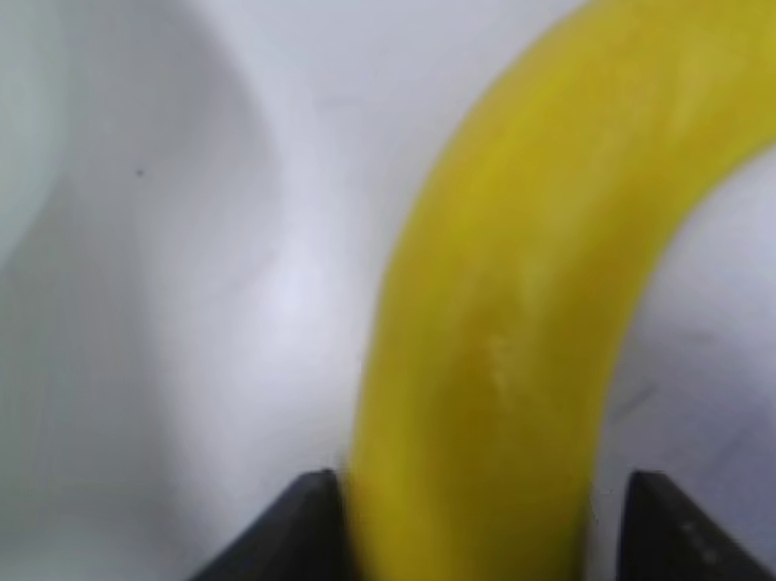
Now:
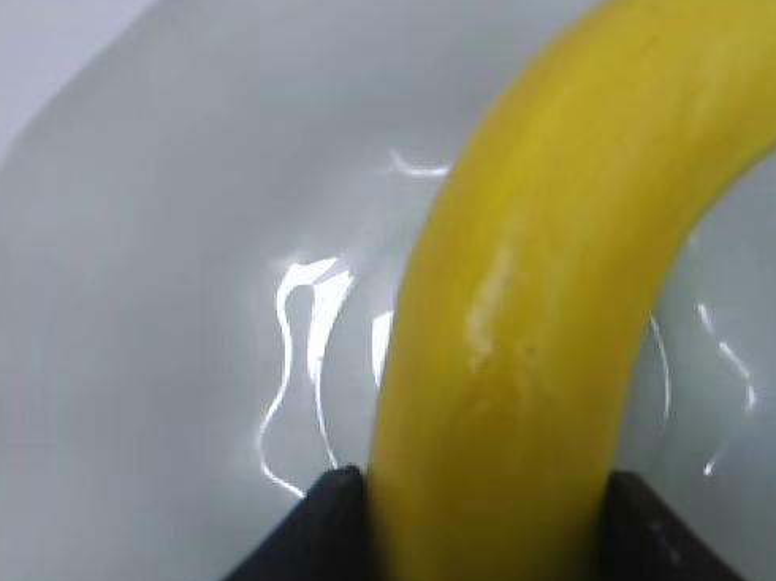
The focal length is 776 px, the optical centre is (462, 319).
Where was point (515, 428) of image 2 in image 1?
moved
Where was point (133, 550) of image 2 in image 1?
out of view
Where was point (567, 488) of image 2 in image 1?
moved
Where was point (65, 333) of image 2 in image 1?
out of view
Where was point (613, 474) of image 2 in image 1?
on the gripper
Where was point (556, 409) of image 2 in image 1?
moved
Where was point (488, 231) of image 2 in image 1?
moved
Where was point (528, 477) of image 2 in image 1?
moved
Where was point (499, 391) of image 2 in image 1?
moved
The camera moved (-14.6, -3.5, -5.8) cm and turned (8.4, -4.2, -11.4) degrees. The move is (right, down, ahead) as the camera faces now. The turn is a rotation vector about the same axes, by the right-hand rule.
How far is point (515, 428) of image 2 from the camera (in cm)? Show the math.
Match in image 1: it moved, so can't triangulate
Depth by eye ≈ 9.4 cm
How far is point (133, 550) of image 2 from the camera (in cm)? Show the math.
Match in image 1: out of view, so can't triangulate
Depth by eye ≈ 17.3 cm
